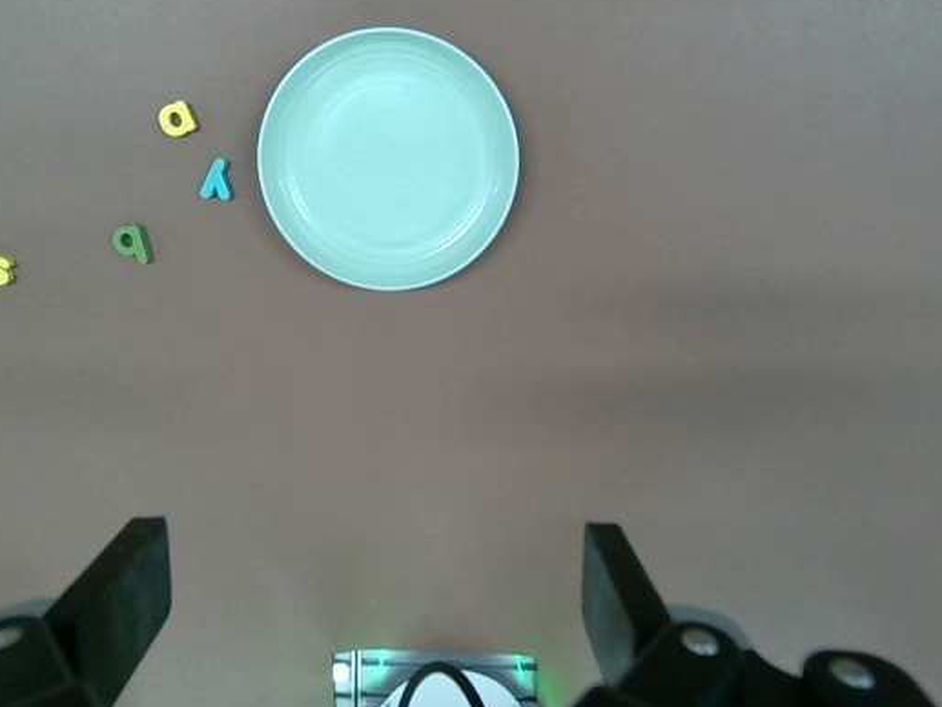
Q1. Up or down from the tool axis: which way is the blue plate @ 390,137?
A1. up

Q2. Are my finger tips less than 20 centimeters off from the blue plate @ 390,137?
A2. no

